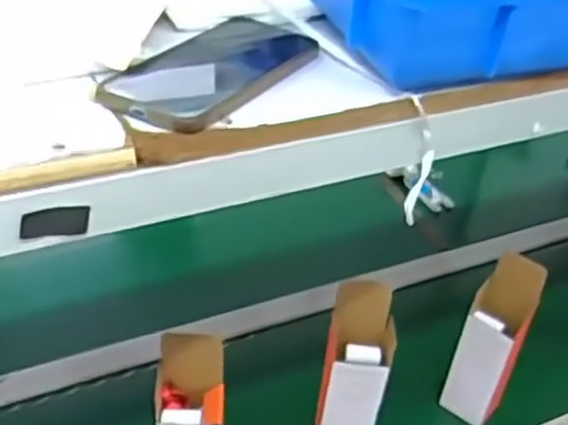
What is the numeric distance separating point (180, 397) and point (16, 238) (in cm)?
38.0

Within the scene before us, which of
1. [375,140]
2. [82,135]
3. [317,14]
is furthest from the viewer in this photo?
[317,14]

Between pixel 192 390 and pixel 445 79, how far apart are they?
42.7 cm

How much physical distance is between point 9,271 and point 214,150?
3.445ft

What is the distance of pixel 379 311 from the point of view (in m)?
0.841

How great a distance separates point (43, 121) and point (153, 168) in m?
0.068

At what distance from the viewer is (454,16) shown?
1.602 ft

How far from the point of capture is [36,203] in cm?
43.9

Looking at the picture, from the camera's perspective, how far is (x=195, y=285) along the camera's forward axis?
1.328 metres

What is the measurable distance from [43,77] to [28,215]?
10.5 centimetres

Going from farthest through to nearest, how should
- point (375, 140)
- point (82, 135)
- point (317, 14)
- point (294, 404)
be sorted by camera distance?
point (294, 404) → point (317, 14) → point (375, 140) → point (82, 135)

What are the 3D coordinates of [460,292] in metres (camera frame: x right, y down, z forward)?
(0.232, 0.105, 0.975)

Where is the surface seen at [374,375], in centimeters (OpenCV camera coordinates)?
(10.2, 18.4, 83.9)

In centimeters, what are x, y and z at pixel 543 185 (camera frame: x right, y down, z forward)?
(86.3, -8.9, 248.0)

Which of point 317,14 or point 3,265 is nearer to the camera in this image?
point 317,14

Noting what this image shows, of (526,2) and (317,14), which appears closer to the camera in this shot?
(526,2)

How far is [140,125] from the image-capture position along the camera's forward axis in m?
0.459

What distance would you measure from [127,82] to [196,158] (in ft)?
0.210

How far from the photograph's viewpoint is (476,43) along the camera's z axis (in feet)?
1.653

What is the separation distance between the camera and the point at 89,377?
0.992 meters

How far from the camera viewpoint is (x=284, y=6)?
59.6 centimetres

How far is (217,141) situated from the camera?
0.472 metres
